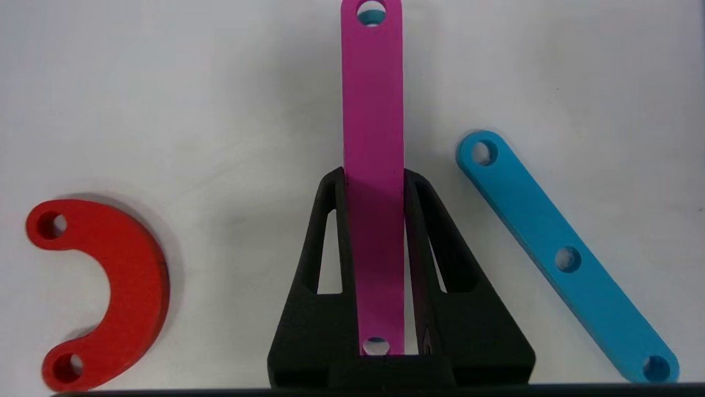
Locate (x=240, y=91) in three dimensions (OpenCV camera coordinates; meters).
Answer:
(-0.042, -0.041, 0.138)

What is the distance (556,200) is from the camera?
137 millimetres

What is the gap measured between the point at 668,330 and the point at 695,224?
0.139ft

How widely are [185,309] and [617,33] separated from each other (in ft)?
0.662

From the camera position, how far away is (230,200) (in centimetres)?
13.4

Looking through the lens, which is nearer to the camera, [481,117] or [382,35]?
[382,35]

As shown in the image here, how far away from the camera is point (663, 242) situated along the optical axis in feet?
0.449

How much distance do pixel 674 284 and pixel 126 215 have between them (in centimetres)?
20.7

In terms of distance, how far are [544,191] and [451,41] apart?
6.9 cm

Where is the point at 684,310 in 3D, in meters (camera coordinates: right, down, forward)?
(0.128, 0.044, 0.135)

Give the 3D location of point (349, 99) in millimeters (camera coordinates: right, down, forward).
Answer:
(0, -30, 111)

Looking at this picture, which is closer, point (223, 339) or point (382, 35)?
point (382, 35)

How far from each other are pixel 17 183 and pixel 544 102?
0.674 feet

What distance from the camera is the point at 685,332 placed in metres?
0.134

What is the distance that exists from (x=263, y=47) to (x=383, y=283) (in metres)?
0.101

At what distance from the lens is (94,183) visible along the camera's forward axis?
0.133m

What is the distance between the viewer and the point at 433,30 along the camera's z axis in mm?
142

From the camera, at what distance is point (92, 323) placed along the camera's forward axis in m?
0.129

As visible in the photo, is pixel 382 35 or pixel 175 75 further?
pixel 175 75

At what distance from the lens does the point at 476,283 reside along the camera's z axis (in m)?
0.080

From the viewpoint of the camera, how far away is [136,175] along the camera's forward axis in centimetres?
13.4
